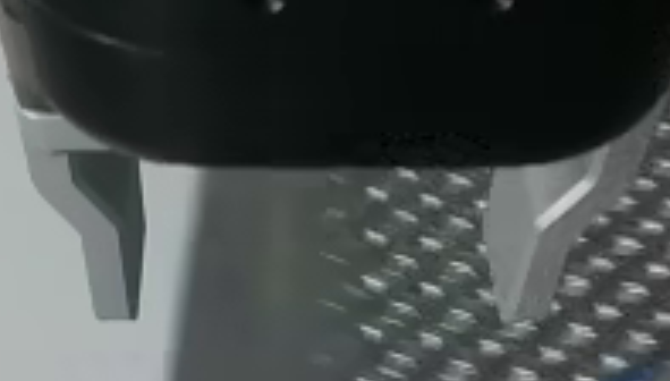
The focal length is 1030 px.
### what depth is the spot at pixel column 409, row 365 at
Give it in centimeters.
Its depth is about 33.6 centimeters.

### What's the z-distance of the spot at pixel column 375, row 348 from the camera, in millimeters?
Approximately 338 millimeters.

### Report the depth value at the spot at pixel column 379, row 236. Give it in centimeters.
About 36.7 centimeters.

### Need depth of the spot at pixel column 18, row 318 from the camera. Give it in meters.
Close to 0.325 meters.

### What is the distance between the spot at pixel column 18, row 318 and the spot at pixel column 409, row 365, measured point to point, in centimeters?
Roughly 12.8 centimeters in a straight line.

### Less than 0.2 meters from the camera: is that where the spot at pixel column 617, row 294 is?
No.

